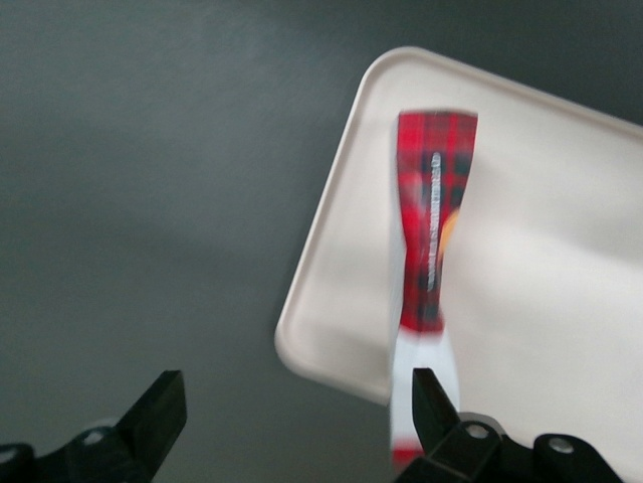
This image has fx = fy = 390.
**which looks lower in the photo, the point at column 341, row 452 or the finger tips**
The point at column 341, row 452.

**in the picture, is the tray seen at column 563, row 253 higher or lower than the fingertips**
Higher.

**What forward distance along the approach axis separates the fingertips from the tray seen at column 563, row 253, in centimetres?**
~14 centimetres.

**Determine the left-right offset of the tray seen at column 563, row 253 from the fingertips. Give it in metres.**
Right 0.20 metres.

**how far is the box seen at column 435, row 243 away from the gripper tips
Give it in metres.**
~0.10 metres.

